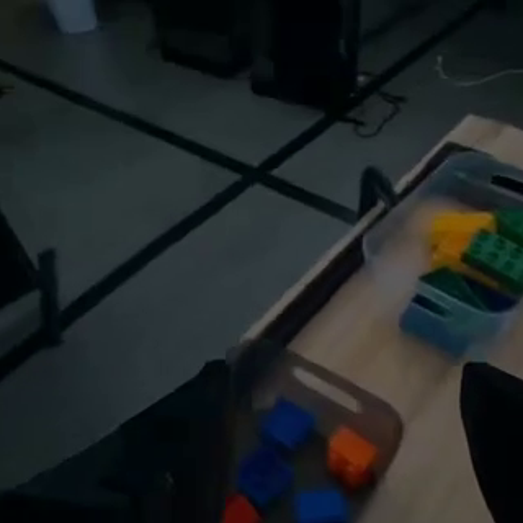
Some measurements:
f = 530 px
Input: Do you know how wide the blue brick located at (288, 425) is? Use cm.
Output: About 3.5 cm.
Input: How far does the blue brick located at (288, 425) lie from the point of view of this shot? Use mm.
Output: About 403 mm.
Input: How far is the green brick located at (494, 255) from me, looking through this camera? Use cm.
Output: About 46.3 cm.
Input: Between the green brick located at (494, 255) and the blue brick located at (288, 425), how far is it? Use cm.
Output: About 23.1 cm.
